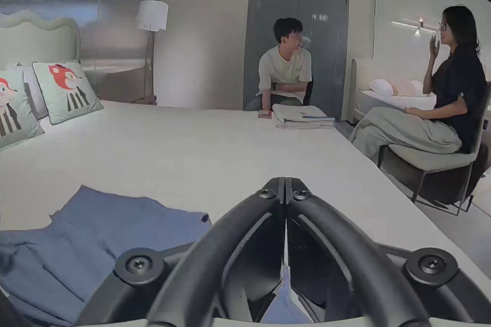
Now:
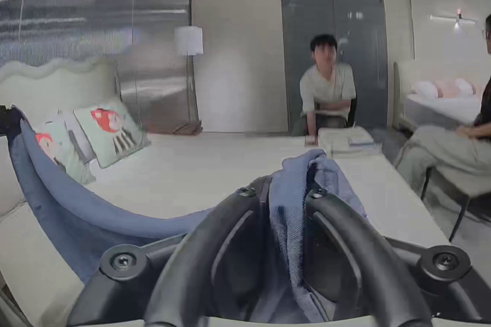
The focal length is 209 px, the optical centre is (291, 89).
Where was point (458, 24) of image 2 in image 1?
[419, 31]
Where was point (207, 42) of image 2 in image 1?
[170, 21]
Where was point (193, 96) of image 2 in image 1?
[150, 74]
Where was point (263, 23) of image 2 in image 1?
[228, 9]
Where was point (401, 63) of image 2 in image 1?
[359, 60]
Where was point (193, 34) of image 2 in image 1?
[158, 9]
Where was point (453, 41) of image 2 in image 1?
[412, 46]
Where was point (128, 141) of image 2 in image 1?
[82, 101]
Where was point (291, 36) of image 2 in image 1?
[254, 25]
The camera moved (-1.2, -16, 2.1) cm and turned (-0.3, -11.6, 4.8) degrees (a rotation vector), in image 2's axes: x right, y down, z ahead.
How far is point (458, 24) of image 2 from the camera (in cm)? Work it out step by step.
Same point in image 1: (419, 31)
Lens distortion: too large to triangulate
Estimated depth ≈ 251.1 cm
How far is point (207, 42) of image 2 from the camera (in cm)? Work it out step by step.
Same point in image 1: (170, 21)
Lens distortion: too large to triangulate
Estimated depth ≈ 284.6 cm
